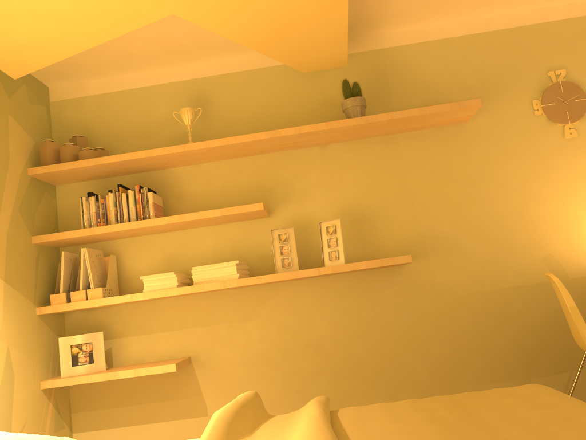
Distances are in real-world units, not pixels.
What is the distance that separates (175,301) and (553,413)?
7.22ft

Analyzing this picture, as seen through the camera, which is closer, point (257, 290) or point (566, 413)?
point (566, 413)

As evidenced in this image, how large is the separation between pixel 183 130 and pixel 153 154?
0.39 metres

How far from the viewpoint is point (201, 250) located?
310cm

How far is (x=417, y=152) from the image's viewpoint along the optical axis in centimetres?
310

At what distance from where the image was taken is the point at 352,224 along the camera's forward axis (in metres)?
3.06

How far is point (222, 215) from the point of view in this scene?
282cm

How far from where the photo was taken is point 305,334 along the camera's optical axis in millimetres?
2990

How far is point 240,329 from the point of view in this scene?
302 cm

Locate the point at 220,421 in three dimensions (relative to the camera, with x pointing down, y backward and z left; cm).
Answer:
(61, -154, 22)

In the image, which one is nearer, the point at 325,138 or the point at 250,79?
the point at 325,138

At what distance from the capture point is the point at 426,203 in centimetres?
305

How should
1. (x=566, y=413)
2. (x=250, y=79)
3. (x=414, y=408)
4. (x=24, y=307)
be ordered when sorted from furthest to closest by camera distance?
(x=250, y=79) > (x=24, y=307) > (x=414, y=408) > (x=566, y=413)

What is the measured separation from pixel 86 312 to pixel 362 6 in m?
2.44

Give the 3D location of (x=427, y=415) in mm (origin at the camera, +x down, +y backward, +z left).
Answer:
(602, -1567, -414)

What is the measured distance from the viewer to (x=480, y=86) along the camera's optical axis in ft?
10.3

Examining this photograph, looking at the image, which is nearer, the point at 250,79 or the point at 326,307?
the point at 326,307

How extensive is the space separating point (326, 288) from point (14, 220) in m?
1.77

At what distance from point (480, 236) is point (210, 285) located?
5.23 feet

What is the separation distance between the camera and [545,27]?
124 inches

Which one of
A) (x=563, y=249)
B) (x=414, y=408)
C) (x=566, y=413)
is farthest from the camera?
(x=563, y=249)

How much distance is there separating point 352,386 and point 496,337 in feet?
2.87

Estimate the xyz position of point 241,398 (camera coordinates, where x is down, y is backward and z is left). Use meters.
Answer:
(0.62, -1.77, 0.18)
